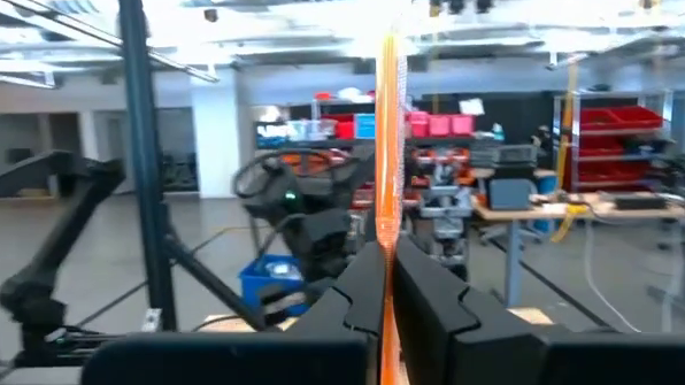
<question>Which is farther away in this picture, the point at (x=326, y=41) or the point at (x=130, y=107)? Format: JSON</question>
<answer>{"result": "point at (x=326, y=41)"}</answer>
<question>checking depth order, the point at (x=272, y=44) or the point at (x=135, y=35) nearer the camera? Format: JSON</question>
<answer>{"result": "point at (x=135, y=35)"}</answer>
<question>The point at (x=472, y=187) — depth? (in meters) Roughly is fine. Format: JSON</question>
<answer>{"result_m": 2.4}</answer>
<question>From the viewpoint of this shot, is the point at (x=635, y=98) under 2 m away? Format: JSON</question>
<answer>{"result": false}</answer>
